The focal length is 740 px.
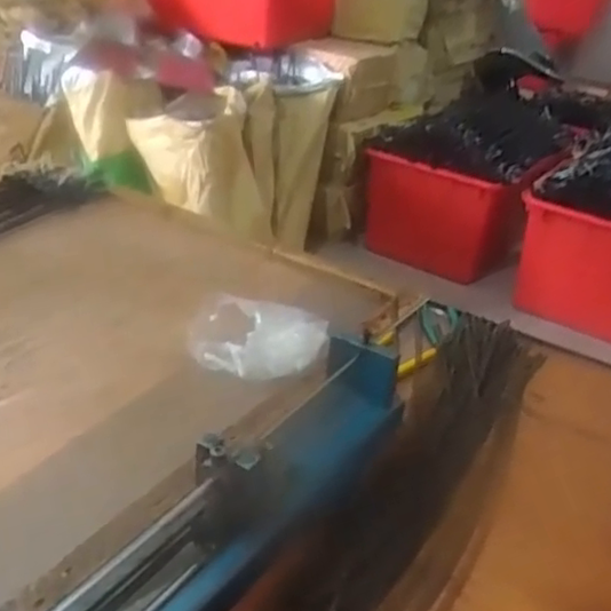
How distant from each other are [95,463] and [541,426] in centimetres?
49.6

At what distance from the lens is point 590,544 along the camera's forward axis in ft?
2.292

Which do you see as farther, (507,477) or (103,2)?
(103,2)

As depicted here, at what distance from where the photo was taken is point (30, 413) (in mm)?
819

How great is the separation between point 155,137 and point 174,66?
20.28 inches

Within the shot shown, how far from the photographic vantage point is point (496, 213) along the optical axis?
249.5cm

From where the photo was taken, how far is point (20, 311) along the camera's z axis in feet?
3.225

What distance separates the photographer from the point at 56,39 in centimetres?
234.6

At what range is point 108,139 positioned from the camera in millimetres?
2123

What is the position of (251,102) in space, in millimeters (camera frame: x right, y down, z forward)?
(-184, -678, 2515)

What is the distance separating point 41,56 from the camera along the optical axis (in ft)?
7.404

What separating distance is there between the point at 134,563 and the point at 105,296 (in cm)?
55.1

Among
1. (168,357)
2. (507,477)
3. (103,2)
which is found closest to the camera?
(507,477)

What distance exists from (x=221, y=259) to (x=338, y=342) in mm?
484

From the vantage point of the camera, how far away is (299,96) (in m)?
2.637

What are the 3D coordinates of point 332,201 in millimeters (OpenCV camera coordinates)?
(101, -397, 2897)

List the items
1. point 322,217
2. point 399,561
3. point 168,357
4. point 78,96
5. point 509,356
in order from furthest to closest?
1. point 322,217
2. point 78,96
3. point 509,356
4. point 168,357
5. point 399,561

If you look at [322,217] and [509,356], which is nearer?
[509,356]

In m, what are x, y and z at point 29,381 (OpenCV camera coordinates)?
(-0.331, 0.091, 0.869)

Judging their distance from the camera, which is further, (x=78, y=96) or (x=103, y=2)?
(x=103, y=2)

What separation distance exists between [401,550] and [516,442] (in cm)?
22.3

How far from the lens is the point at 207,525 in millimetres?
587

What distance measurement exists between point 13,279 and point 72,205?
27.7 centimetres
